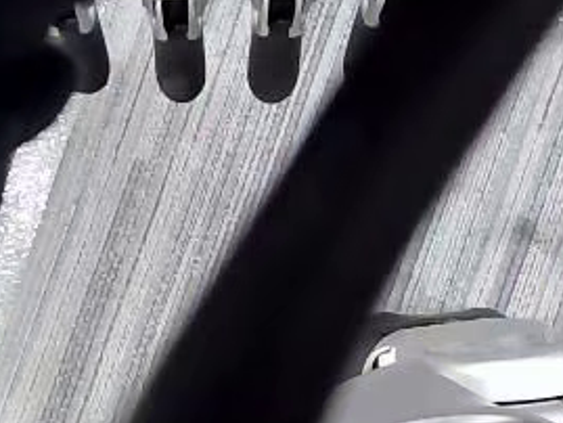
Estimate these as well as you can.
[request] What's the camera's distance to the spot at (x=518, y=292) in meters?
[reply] 0.65 m or so.
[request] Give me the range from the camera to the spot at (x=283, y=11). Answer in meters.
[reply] Its depth is about 0.17 m.
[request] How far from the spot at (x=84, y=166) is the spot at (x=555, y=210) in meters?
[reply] It comes to 0.47 m.
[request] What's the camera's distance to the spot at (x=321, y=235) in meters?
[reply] The depth is 0.08 m.
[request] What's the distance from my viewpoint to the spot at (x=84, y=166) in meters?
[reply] It's about 0.66 m away.
